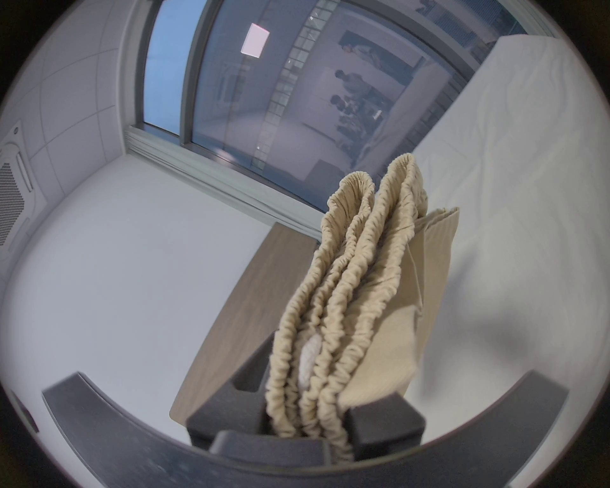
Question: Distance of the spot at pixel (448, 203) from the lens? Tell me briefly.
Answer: Measured from the camera, the spot at pixel (448, 203) is 33.7cm away.

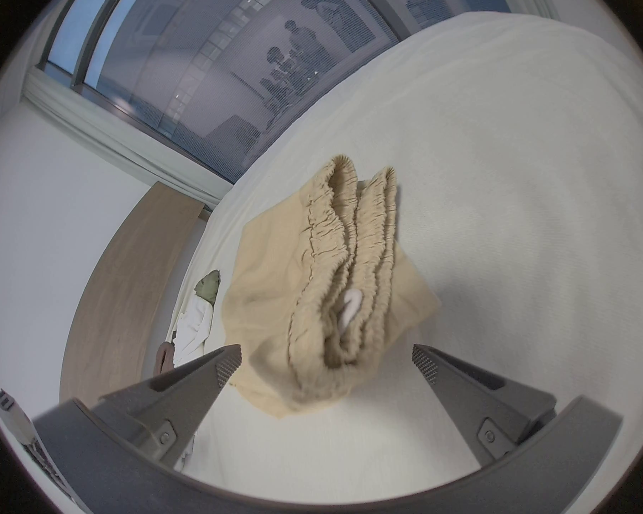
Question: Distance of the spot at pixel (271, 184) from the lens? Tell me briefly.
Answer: Measured from the camera, the spot at pixel (271, 184) is 41.9cm away.

